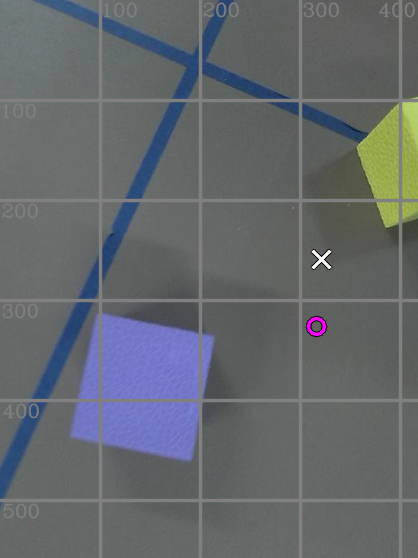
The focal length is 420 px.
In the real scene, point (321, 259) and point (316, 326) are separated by 4 cm, point to point.
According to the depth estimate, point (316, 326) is 28 cm from the camera.
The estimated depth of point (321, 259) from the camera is 28 cm.
